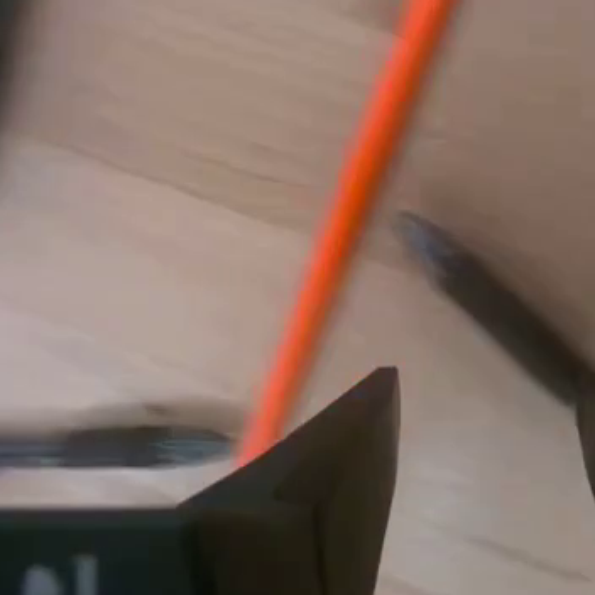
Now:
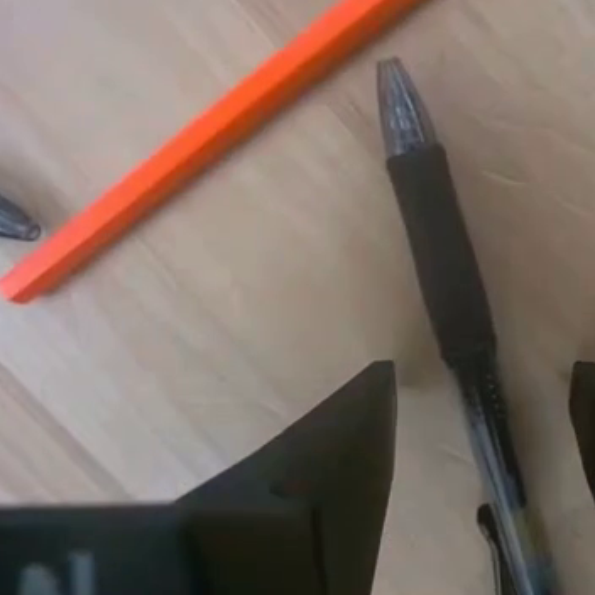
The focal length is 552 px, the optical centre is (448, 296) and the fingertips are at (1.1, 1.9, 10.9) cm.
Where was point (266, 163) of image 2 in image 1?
[357, 319]
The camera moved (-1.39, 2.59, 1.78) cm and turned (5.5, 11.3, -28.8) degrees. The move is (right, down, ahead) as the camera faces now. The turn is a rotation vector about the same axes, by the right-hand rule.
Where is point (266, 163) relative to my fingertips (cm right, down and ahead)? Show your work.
Match in image 1: (357, 319)
Lens distortion: small
Without the rotation = (357, 319) rotated by (-5.5, -11.3, 28.8) degrees = (230, 295)
Shift in y = 295 − 163 = 132 px
Pixels from centre = 295 − 296 = -1 px
Depth = (focal length × move down − pixels from centre × move ahead) ÷ shift = (552 × 2.59 − (-1) × 1.78) ÷ 132 = (1429.68 − (-1.78)) ÷ 132 = 1431.46 ÷ 132 = 10.8 cm
Right of the camera = (x − centre x) × depth ÷ focal length = (266 − 448) × 10.8 ÷ 552 = -3.6 cm
Down from the camera = (y − centre y) × depth ÷ focal length = (163 − 296) × 10.8 ÷ 552 = -2.6 cm
From the fingertips = (right, down, depth) − fingertips = (-3.6, -2.6, 10.8) − (1.1, 1.9, 10.9) = (-4.7, -4.5, -0.1) cm
Between the fingers? no
